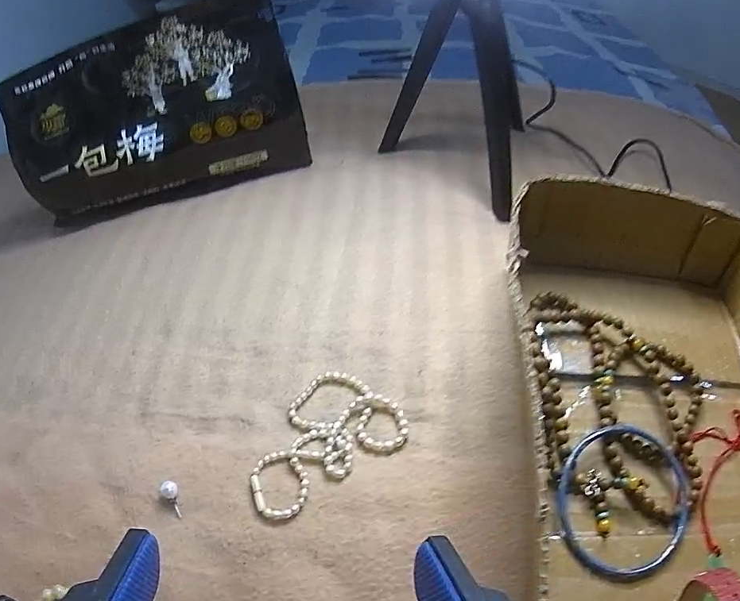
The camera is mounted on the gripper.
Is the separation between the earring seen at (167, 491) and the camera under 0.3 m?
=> Yep
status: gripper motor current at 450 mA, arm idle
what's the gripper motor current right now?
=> the gripper motor current is 450 mA.
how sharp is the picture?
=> a bit soft and grainy
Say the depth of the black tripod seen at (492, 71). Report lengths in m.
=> About 0.297 m
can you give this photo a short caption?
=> jewellery on a tan cloth beside a cardboard box
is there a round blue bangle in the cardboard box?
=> yes, a blue bangle is lying in the box on top of some brown beads.
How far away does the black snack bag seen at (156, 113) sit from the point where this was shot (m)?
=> About 0.335 m
